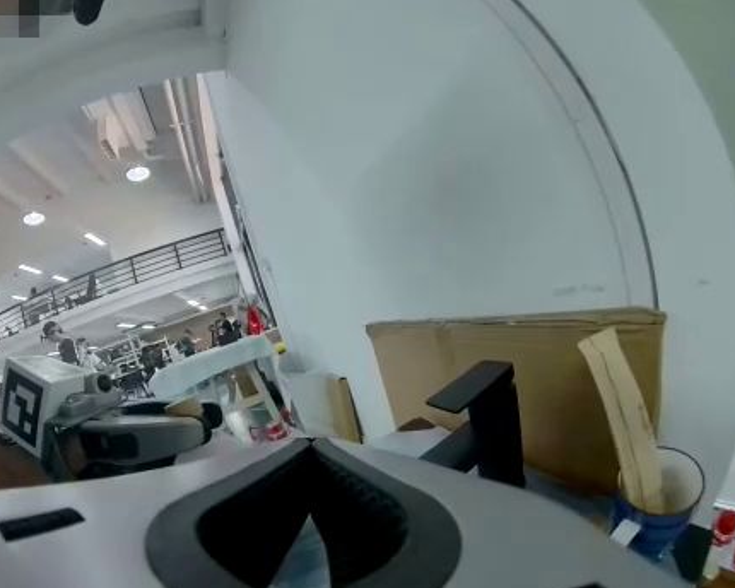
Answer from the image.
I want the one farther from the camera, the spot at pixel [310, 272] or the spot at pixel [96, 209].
spot at pixel [96, 209]
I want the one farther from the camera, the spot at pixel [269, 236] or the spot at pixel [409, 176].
spot at pixel [269, 236]
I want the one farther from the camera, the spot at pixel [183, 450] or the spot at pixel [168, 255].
spot at pixel [168, 255]
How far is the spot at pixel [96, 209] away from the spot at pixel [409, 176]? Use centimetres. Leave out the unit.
691.6
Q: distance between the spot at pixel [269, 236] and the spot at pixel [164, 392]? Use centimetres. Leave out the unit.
113.7
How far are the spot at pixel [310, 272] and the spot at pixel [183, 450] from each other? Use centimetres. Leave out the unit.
99.9
